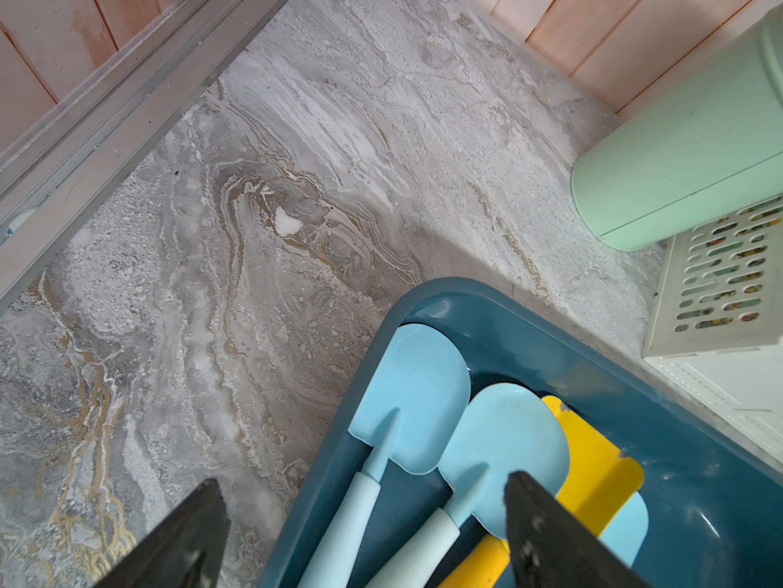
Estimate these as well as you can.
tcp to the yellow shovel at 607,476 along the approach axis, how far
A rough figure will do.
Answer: 8 cm
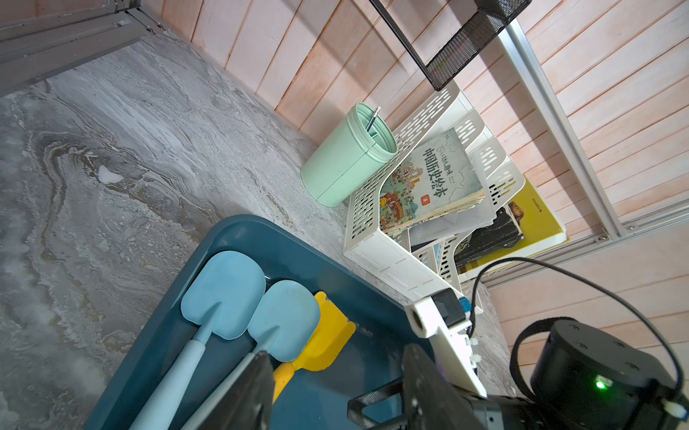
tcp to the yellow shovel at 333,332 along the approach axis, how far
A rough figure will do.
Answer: 16 cm
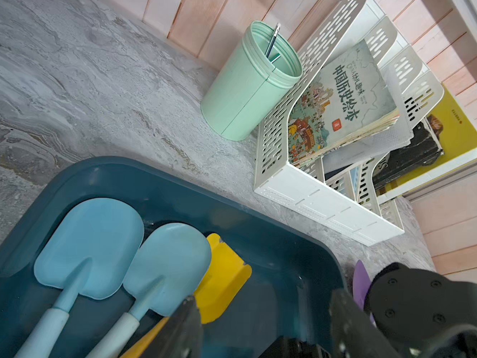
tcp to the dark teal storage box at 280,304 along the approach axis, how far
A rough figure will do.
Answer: 15 cm
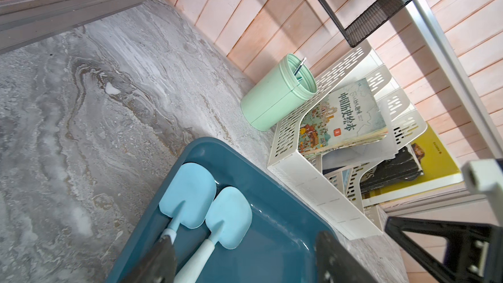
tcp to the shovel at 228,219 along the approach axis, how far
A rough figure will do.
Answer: 15 cm
